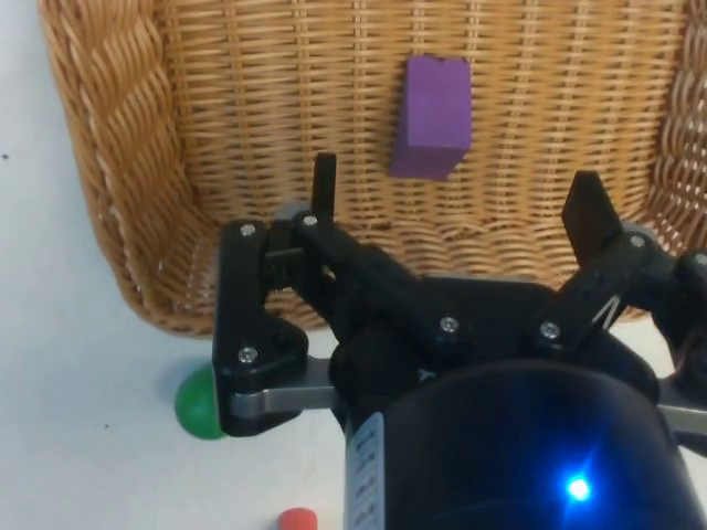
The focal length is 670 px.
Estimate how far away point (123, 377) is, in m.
0.407
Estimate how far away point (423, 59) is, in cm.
30.5
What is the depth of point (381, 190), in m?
0.343
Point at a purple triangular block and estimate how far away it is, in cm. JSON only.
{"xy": [433, 117], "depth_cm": 29.8}
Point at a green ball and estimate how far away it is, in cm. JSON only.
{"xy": [196, 405], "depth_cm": 37.9}
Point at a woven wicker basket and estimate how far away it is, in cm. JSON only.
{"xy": [116, 145], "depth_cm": 26.6}
